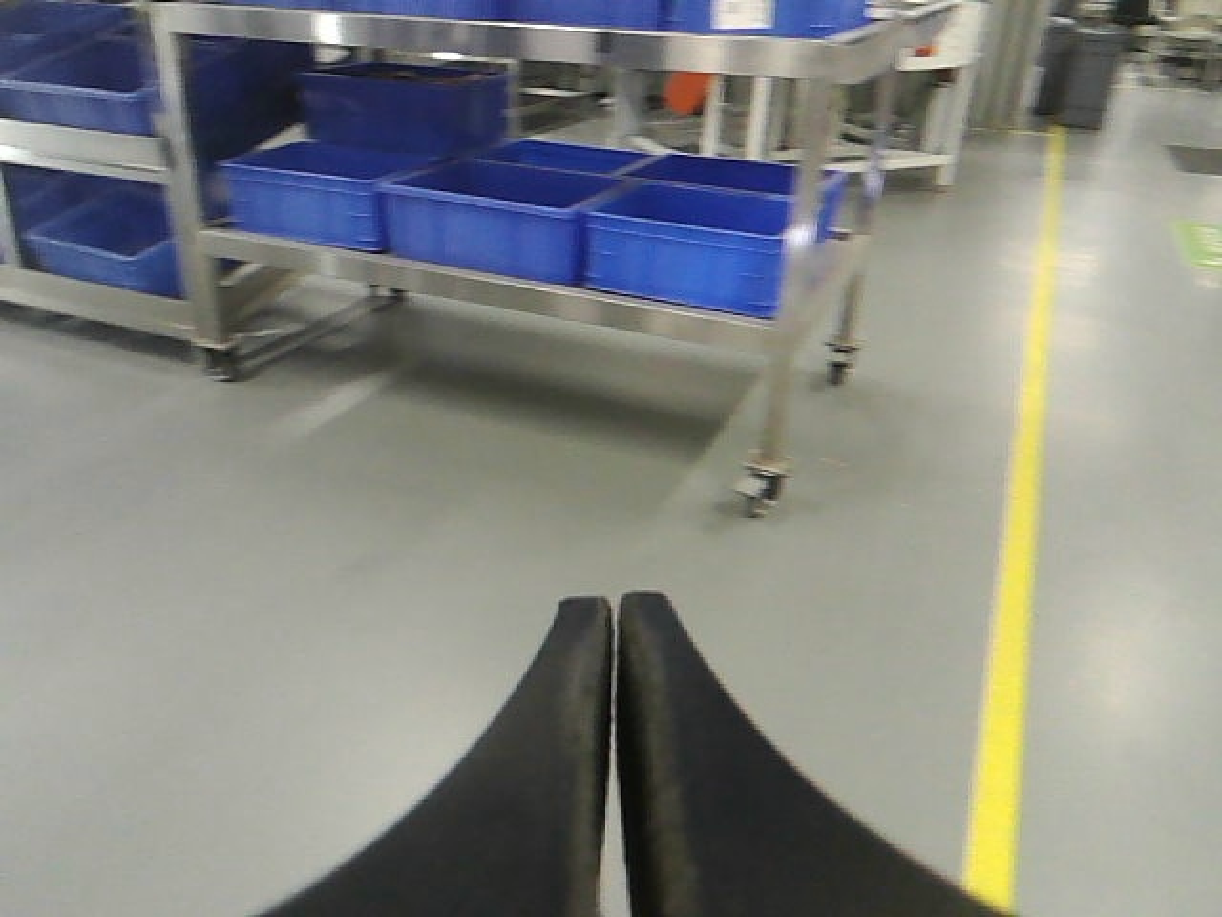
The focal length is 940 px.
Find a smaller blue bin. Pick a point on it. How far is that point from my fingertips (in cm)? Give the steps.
Where the fingertips would meet: at (611, 662), depth ≈ 12.0 cm
Smaller blue bin: at (592, 157), depth ≈ 253.6 cm
Ahead = object depth - fingertip depth = 253.6 - 12.0 = 241.6 cm
Right of the fingertips ≈ -4.9 cm
Down from the fingertips ≈ -75.1 cm
Total distance = sqrt(ahead^2 + right^2 + down^2) = sqrt(241.6^2 + (-4.9)^2 + (-75.1)^2) = 253.1 cm
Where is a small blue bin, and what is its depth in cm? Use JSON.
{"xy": [493, 218], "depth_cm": 202.8}
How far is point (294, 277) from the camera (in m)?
2.792
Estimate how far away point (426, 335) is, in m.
2.819
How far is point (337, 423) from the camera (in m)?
2.285
